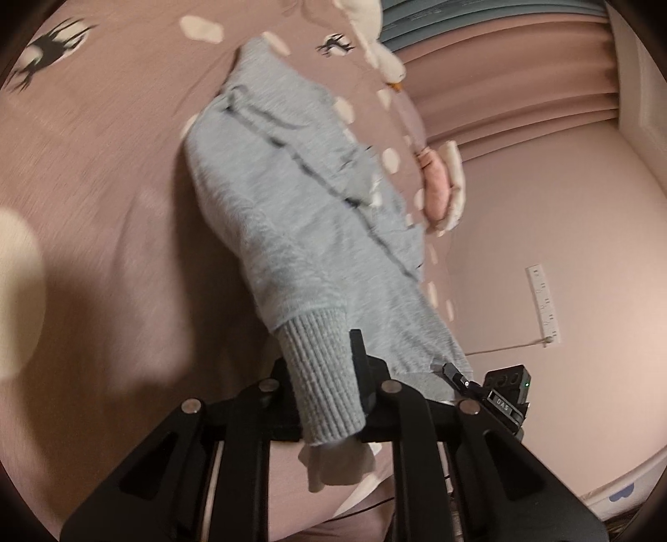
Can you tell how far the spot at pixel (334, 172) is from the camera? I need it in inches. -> Maybe 12.3 inches.
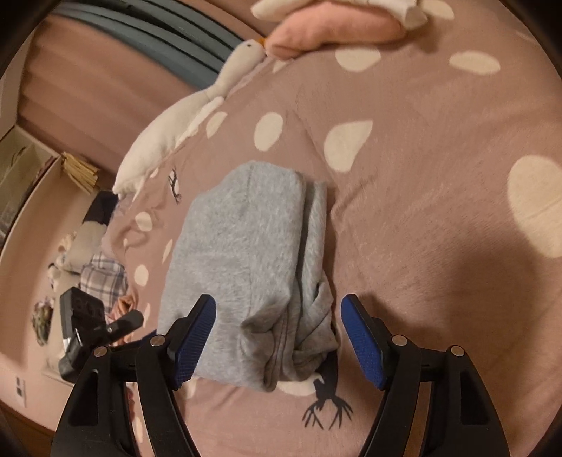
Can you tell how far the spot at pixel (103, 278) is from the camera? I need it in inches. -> Maybe 33.1 inches.
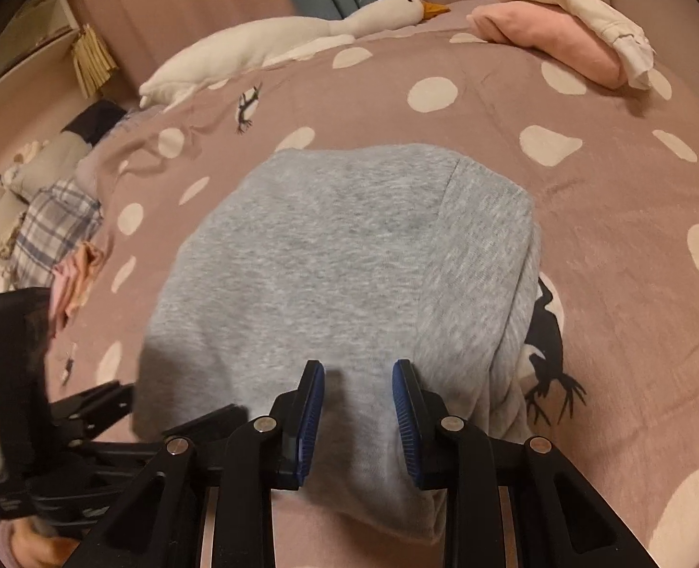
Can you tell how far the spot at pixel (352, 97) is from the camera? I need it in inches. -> Maybe 13.9 inches.
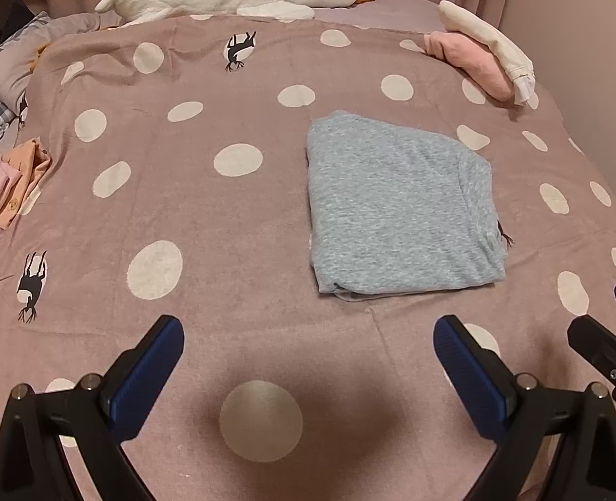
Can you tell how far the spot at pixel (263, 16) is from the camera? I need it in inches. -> Maybe 20.1 inches.
